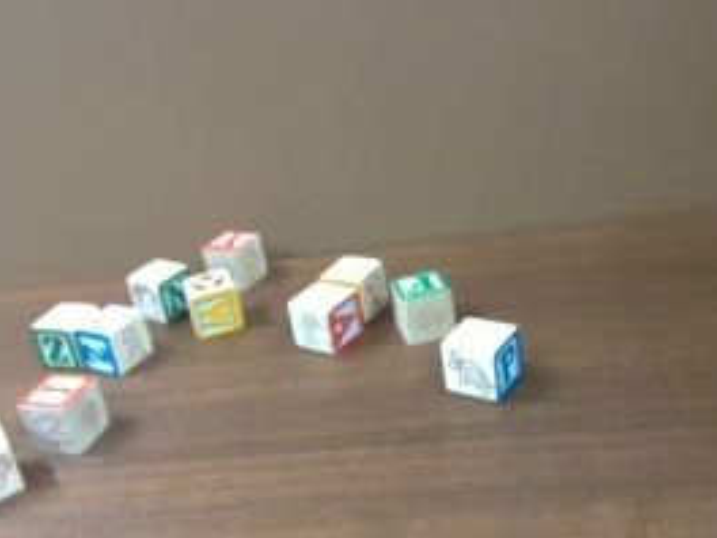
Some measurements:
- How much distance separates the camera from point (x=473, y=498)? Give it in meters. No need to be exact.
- 0.38 m
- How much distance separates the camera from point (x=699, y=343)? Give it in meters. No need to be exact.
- 0.46 m
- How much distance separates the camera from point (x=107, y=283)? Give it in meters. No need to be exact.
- 0.66 m
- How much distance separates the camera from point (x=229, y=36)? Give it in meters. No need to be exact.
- 0.59 m
